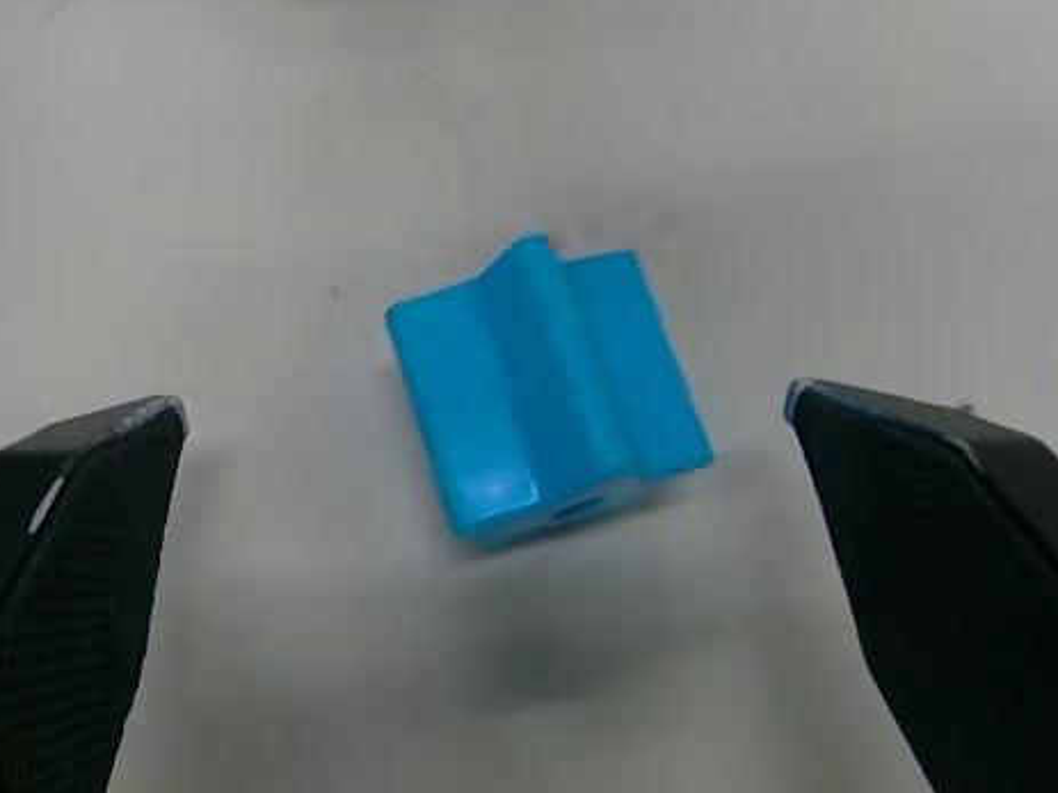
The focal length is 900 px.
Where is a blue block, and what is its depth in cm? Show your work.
Position in the image: (547, 387)
Edges: (420, 431), (666, 338)
Size in the image = √((666 − 420)² + (431 − 338)²) = 263 px
Actual size ≈ 3.2 cm
Distance = focal length × actual size / size in the image = 900 × 3.2 / 263 = 11.0 cm
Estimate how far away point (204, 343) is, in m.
0.124
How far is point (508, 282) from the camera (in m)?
0.105
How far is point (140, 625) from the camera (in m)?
0.087
